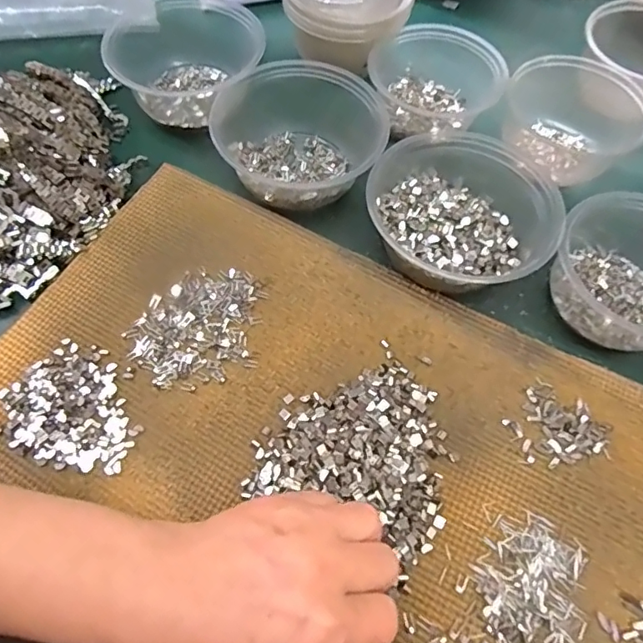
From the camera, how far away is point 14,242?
370 mm

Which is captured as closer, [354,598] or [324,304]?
[354,598]

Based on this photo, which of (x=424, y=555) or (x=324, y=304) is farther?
(x=324, y=304)

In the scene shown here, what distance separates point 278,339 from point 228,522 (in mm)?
148

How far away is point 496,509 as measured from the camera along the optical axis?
1.096 ft

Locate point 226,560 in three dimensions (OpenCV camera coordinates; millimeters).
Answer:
(-43, 105, 236)

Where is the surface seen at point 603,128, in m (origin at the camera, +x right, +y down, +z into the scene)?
(0.254, -0.175, 0.489)

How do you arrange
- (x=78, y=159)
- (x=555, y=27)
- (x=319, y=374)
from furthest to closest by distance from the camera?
(x=555, y=27) → (x=78, y=159) → (x=319, y=374)

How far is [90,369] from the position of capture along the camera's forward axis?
34.3 centimetres

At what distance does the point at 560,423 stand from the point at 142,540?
26.6cm

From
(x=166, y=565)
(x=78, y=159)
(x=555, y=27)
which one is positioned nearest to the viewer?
(x=166, y=565)

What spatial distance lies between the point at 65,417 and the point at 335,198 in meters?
0.252

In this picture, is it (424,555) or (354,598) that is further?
(424,555)

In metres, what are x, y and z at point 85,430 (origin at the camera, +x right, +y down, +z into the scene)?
(-0.150, 0.069, 0.327)

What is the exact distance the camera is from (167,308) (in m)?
0.369

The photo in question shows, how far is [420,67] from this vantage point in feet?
1.579

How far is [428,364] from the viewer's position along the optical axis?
1.238ft

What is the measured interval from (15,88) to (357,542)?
0.410 m

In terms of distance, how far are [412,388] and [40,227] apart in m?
0.294

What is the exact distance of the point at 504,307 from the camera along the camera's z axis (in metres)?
0.410

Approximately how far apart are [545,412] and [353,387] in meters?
0.127

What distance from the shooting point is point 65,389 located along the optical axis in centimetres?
33.4

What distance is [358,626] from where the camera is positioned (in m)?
0.242
